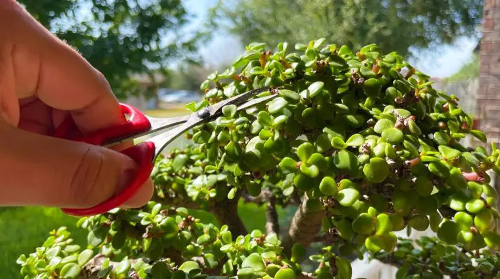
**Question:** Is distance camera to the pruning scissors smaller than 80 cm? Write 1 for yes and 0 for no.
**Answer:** 1

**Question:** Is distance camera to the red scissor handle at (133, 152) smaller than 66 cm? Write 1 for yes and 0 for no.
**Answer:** 1

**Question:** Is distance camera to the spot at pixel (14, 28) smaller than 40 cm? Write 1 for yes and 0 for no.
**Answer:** 1

